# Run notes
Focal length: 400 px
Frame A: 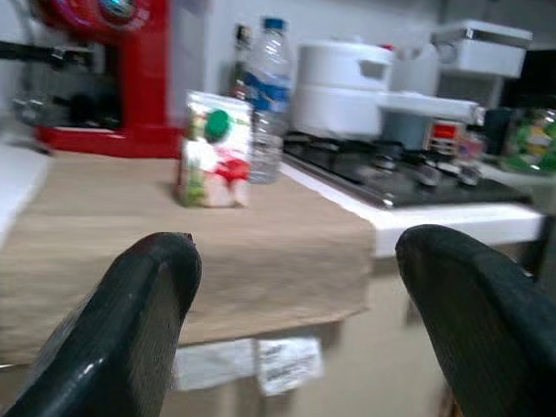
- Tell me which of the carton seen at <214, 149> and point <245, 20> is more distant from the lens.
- Point <245, 20>.
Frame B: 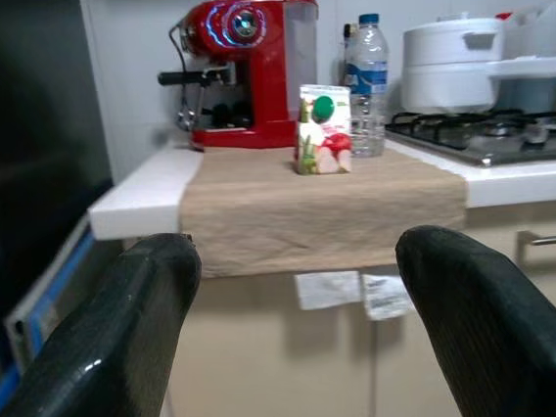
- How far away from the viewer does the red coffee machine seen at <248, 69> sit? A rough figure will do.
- 76 cm.
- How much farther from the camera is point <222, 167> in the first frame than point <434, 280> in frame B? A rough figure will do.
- 35 cm.
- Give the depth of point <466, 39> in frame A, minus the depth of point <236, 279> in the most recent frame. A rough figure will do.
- 49 cm.
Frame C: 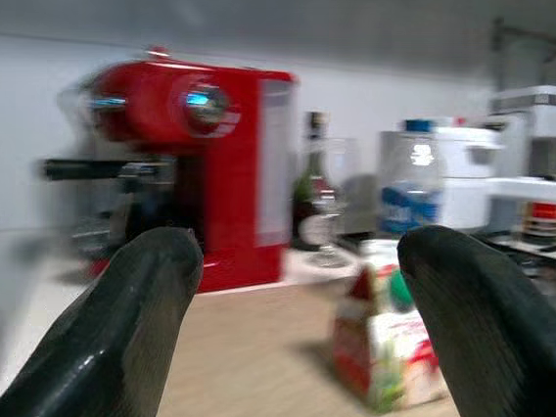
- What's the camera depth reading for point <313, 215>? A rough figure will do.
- 65 cm.
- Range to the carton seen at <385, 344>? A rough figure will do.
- 28 cm.
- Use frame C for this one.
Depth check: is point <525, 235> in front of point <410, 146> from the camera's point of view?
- No.
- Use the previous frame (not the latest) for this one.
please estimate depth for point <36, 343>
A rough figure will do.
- 39 cm.
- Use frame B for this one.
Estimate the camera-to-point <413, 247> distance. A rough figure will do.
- 10 cm.
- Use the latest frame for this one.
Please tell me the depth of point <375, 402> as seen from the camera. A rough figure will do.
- 28 cm.
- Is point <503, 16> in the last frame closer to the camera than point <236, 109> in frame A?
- No.
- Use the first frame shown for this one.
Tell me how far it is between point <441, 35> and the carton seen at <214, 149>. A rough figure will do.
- 84 cm.
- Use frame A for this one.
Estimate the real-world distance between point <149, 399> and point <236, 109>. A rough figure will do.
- 40 cm.
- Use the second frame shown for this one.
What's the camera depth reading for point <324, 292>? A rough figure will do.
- 45 cm.
